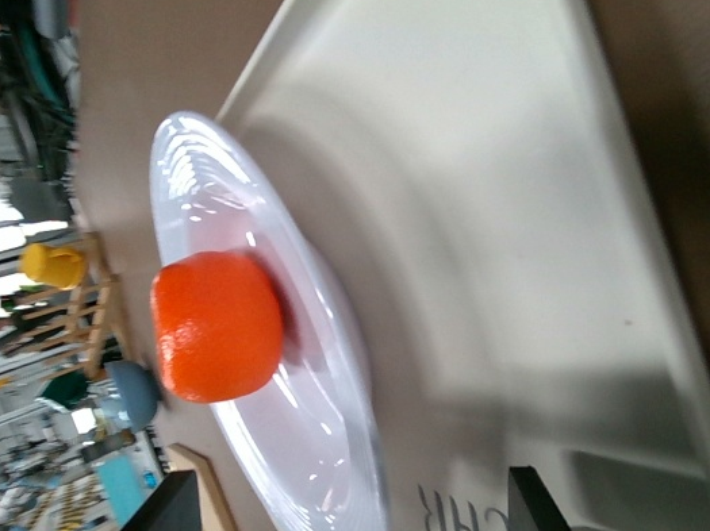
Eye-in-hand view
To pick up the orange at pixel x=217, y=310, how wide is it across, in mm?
58mm
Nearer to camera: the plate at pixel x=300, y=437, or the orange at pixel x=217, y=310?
the orange
